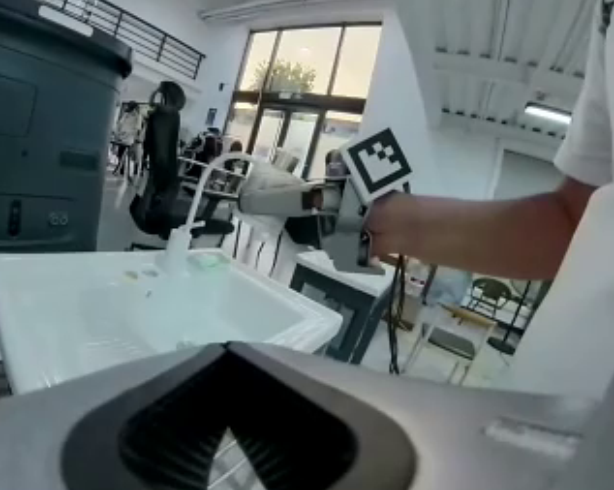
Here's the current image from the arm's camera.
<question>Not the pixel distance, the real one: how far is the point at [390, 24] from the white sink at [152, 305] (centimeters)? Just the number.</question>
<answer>595.5</answer>
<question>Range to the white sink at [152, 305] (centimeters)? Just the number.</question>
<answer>62.1</answer>
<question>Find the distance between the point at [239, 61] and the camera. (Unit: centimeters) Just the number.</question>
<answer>580.3</answer>
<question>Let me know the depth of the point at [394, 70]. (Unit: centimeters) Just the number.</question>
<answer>463.4</answer>
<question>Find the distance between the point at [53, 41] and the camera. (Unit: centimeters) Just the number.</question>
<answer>37.0</answer>
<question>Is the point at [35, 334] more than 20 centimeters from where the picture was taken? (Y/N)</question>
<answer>Y</answer>
